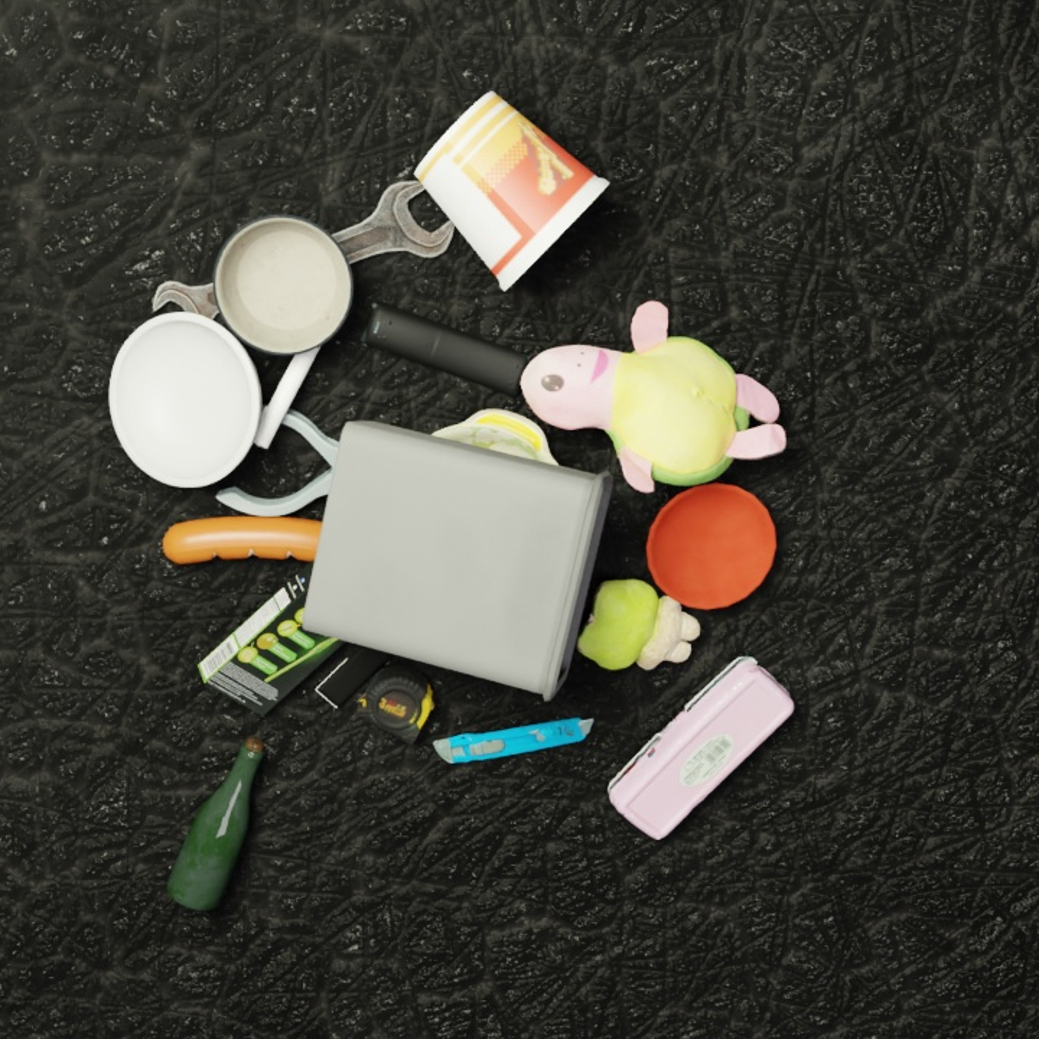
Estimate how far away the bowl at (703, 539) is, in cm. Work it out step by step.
Edge pixels: (645, 544), (777, 544)
True size ≈ 12.4 cm
Size in the image = 777 - 645 = 132 px
Focal length ≈ 1320 px
Depth = focal length · true size / size in the image = 1320 · 12.4 / 132 = 124.0 cm
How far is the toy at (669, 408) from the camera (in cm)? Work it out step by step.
Edge pixels: (521, 373), (785, 446)
True size ≈ 24.3 cm
Size in the image = √((785 - 521)² + (446 - 373)²) = 274 px
Depth = focal length · true size / size in the image = 1320 · 24.3 / 274 = 117.1 cm
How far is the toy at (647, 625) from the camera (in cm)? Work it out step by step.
Edge pixels: (579, 635), (701, 634)
True size ≈ 11.6 cm
Size in the image = √((701 - 579)² + (635 - 634)²) = 122 px
Depth = focal length · true size / size in the image = 1320 · 11.6 / 122 = 125.5 cm
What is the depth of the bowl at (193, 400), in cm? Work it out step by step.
Edge pixels: (184, 311), (184, 488)
True size ≈ 15.4 cm
Size in the image = 488 - 311 = 177 px
Depth = focal length · true size / size in the image = 1320 · 15.4 / 177 = 114.8 cm
